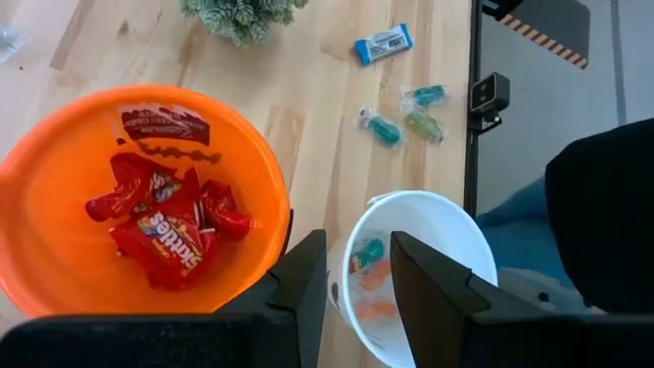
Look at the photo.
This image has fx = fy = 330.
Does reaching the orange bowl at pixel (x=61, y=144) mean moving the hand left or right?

Left, no doubt.

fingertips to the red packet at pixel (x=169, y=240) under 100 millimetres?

No

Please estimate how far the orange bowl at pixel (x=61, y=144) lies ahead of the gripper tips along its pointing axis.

It's 107 millimetres.

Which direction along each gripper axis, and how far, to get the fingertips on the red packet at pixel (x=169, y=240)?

Shift 145 millimetres to the left, 80 millimetres down and 146 millimetres forward.

